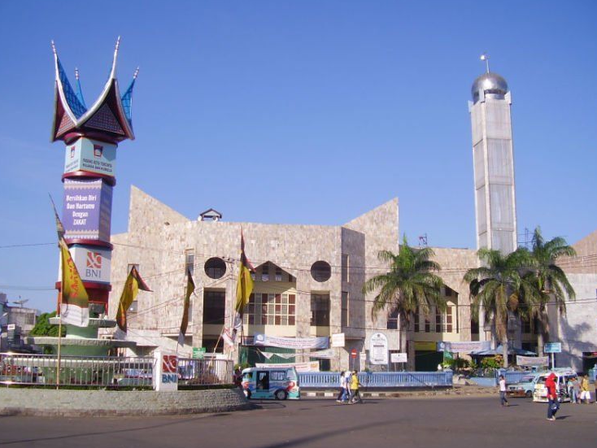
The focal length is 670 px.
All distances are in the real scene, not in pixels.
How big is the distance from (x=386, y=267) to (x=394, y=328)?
4793mm

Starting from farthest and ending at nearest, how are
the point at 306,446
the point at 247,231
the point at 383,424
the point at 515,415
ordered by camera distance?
the point at 247,231 → the point at 515,415 → the point at 383,424 → the point at 306,446

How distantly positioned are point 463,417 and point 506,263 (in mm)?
29813

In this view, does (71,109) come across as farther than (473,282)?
No

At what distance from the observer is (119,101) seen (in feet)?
89.9

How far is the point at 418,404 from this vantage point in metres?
27.3

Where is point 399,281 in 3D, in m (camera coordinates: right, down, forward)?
(6.95, 3.97, 46.06)

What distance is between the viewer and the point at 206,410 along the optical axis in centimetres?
2168

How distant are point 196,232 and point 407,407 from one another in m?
26.0

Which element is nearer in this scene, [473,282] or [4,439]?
[4,439]

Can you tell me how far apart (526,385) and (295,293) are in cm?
2058

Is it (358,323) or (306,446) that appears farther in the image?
(358,323)

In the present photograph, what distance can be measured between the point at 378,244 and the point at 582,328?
705 inches

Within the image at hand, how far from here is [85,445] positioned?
13401 mm

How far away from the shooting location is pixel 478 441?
14777 millimetres

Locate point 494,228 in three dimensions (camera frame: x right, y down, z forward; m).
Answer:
(16.43, 0.34, 56.35)

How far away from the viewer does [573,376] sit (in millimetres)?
30306

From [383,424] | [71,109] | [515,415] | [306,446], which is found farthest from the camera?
[71,109]

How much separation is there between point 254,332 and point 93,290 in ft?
80.1

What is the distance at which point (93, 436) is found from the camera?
589 inches

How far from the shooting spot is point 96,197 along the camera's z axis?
2600 cm

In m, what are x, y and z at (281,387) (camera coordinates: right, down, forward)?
(-0.78, 7.27, 29.84)

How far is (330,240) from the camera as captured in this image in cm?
4883
